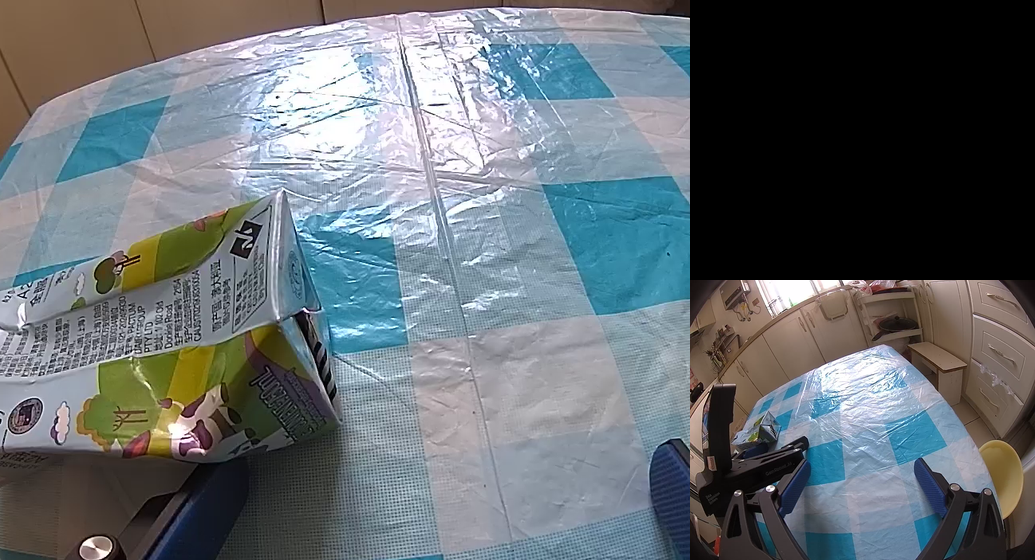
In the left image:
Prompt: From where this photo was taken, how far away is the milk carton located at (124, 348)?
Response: 10.6 centimetres

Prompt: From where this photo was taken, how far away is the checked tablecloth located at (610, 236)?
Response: 14.3 centimetres

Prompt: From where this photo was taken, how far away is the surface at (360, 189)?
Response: 17.4 centimetres

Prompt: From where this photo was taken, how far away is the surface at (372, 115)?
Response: 20.2 centimetres

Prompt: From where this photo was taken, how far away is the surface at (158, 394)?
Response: 9.8 centimetres

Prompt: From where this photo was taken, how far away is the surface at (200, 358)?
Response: 9.9 centimetres

